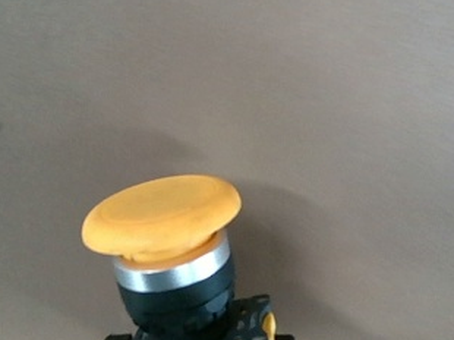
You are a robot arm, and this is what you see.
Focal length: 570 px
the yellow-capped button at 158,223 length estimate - 3.7cm
